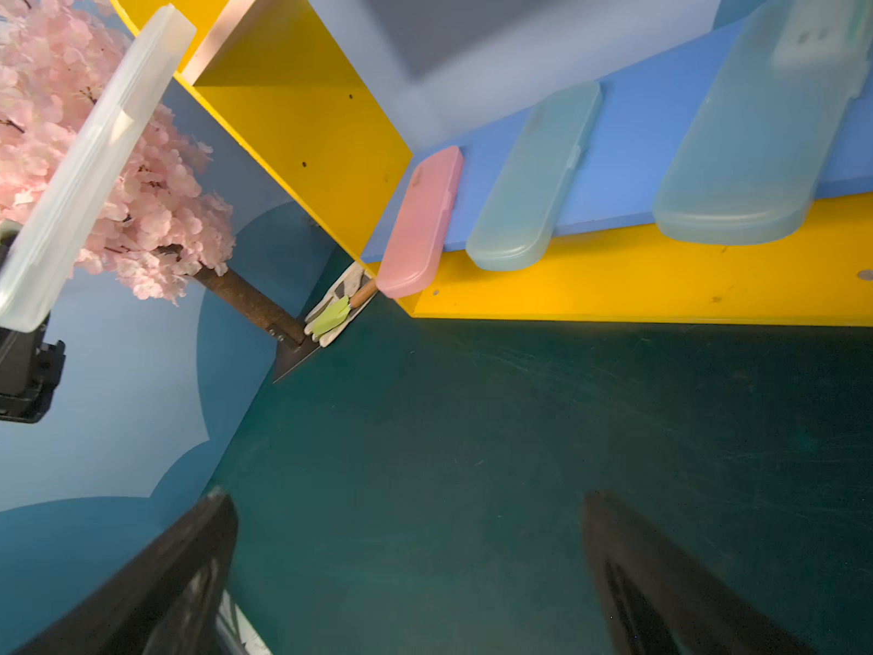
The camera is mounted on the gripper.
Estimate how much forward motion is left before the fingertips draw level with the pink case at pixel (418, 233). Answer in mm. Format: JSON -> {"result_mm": 351}
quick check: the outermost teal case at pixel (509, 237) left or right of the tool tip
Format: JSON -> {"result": "right"}
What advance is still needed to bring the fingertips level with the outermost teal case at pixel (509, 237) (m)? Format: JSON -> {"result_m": 0.258}
